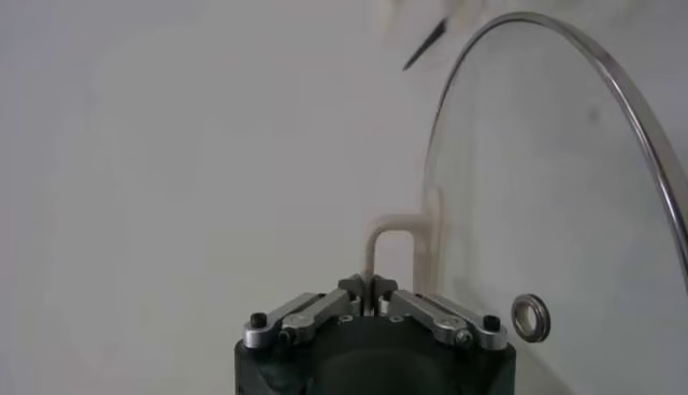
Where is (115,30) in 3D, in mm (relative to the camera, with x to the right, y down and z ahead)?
(-363, -265, 551)

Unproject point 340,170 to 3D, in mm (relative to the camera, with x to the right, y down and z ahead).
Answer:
(-9, -47, 577)

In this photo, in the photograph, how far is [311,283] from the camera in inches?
23.53

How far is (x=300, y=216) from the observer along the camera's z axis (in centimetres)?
58.6

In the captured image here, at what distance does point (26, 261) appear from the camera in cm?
57.8

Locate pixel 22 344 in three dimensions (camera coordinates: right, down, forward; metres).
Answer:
(-0.541, 0.242, 0.586)

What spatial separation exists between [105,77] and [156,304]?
378 millimetres

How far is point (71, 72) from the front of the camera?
556mm

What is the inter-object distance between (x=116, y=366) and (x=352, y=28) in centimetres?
68.0

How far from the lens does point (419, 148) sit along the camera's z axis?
1.879 ft

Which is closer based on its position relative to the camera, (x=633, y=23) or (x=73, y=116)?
(x=633, y=23)

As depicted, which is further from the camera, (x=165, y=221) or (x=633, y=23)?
(x=165, y=221)

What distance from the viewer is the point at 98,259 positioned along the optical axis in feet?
1.91

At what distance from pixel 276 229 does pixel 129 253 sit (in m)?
0.25

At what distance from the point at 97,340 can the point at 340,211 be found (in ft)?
1.52

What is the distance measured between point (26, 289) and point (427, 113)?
720 mm

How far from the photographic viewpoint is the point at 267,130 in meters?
0.57

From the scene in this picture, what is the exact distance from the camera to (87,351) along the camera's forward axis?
588mm

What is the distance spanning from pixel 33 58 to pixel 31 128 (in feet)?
0.36

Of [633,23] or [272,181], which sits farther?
[272,181]

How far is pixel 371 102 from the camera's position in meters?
0.56
